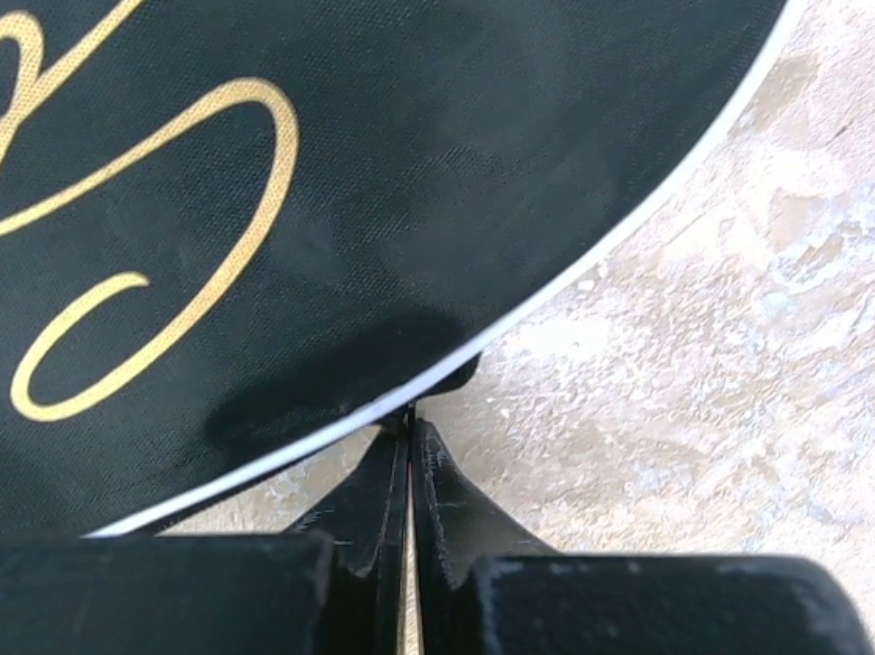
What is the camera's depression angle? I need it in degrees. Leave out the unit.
72

